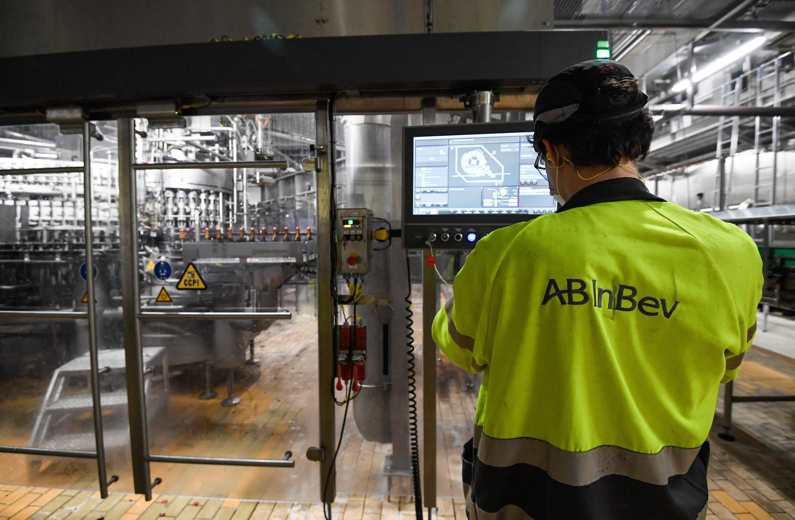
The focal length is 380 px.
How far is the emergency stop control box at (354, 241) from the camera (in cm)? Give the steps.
Edge pixels: (354, 208), (354, 273)
Actual size ≈ 34.8 cm
Size in the image = 273 - 208 = 65 px
Distance = focal length × actual size / size in the image = 380 × 34.8 / 65 = 203.4 cm
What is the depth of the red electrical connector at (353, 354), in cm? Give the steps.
Edge pixels: (355, 325), (353, 391)
Actual size ≈ 37.3 cm
Size in the image = √((355 - 353)² + (391 - 325)²) = 66 px
Distance = focal length × actual size / size in the image = 380 × 37.3 / 66 = 214.8 cm
